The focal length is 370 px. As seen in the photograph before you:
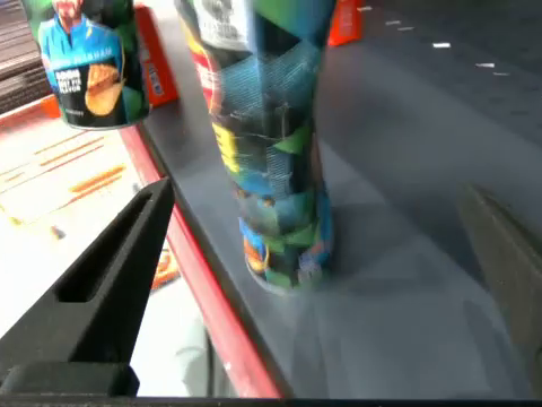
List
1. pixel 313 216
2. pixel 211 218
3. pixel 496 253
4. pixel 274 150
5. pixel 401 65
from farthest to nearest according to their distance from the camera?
pixel 401 65, pixel 211 218, pixel 313 216, pixel 274 150, pixel 496 253

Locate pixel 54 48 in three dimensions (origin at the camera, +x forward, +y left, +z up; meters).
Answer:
(0.254, 0.143, 0.104)

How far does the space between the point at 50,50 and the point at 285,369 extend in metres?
0.258

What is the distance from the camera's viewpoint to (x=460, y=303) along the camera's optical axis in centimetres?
23.7

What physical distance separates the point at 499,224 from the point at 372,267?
0.563 feet

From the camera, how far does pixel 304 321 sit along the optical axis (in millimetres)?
240

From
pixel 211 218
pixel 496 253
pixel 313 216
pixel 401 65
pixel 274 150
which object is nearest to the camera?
pixel 496 253

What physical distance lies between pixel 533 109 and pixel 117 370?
14.07 inches

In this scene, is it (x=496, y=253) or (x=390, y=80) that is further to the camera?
(x=390, y=80)

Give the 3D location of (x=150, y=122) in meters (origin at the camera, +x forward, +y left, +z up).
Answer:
(0.398, 0.126, 0.085)

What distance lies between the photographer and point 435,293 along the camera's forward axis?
0.800ft

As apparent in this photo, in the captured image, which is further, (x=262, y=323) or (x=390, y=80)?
(x=390, y=80)

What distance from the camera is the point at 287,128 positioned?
16.2 cm

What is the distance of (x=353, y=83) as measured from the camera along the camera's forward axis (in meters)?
0.417

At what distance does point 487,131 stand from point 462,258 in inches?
5.86

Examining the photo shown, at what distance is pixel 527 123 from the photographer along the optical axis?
308 millimetres

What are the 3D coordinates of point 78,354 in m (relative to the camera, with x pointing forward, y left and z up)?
(0.069, 0.035, -0.027)

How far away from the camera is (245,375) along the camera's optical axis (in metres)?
0.226

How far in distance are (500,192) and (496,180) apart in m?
0.014

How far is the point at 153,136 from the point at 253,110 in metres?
0.256

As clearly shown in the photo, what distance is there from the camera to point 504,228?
0.094 m

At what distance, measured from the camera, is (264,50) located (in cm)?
13.4

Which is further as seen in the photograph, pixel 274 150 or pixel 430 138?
pixel 430 138
